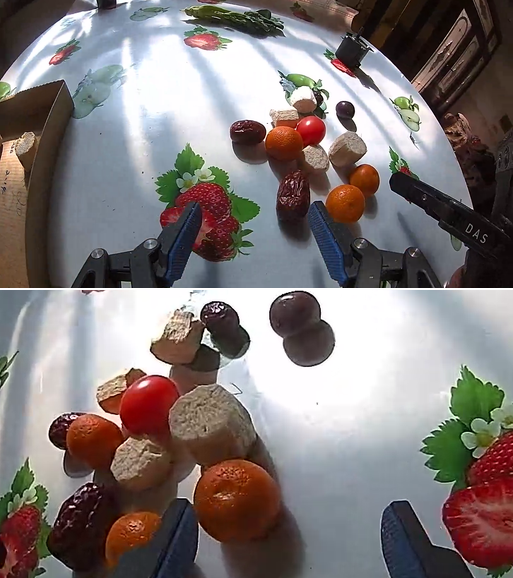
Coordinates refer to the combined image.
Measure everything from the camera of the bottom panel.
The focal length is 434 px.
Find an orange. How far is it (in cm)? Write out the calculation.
Position in the image: (237, 500)
Opposite edges: (230, 458), (244, 542)
Span in the image = sqrt((244 - 230)**2 + (542 - 458)**2) = 85 px
True span ~ 3.2 cm
Depth = focal length * true span / span in the image = 434 * 3.2 / 85 = 16.3 cm
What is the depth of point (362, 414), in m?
0.183
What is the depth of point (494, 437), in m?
0.154
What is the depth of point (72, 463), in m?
0.232
